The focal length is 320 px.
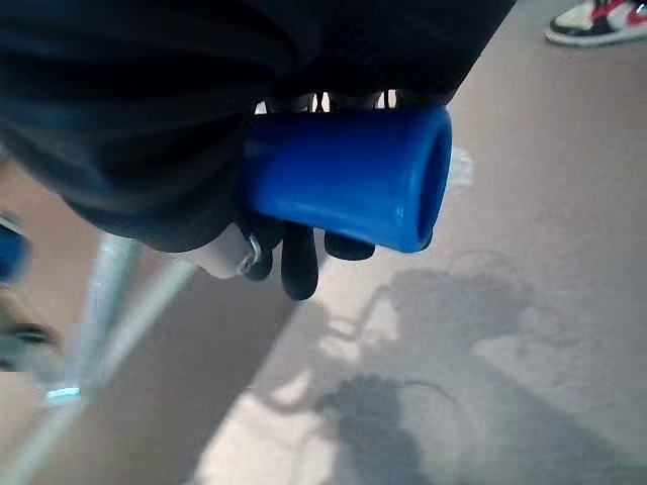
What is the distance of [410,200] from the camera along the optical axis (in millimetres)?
74

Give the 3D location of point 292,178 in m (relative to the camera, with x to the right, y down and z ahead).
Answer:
(-0.004, -0.022, 0.086)

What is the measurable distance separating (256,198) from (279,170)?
1.2cm

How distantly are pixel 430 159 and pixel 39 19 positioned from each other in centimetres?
7.7

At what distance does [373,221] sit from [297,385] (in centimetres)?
47.4

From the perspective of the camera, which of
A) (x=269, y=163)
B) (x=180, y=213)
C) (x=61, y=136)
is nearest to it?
(x=61, y=136)

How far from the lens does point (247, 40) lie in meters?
0.05

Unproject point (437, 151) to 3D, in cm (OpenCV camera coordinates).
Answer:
(3.4, -2.8, 8.4)

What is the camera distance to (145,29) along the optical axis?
34 millimetres

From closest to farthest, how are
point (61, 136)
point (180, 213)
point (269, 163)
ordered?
point (61, 136) → point (180, 213) → point (269, 163)

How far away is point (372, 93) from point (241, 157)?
0.159 ft

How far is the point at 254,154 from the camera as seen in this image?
0.291 feet

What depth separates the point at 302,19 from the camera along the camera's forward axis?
0.166ft

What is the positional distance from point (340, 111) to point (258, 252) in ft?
0.16

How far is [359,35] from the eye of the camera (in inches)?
2.66

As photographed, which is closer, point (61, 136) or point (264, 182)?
point (61, 136)

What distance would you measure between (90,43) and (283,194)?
2.26 inches

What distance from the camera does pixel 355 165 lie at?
81mm

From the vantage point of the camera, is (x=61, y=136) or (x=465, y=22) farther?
(x=465, y=22)

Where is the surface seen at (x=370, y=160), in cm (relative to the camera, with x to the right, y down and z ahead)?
(1.5, -2.4, 7.8)

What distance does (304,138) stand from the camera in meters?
0.09

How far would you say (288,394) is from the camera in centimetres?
49.9

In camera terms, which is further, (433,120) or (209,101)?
(433,120)
